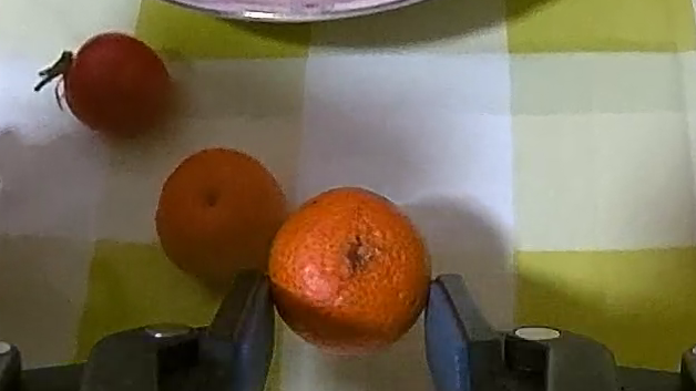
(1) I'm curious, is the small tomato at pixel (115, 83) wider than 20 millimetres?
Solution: yes
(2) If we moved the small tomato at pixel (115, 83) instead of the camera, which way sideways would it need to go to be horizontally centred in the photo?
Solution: right
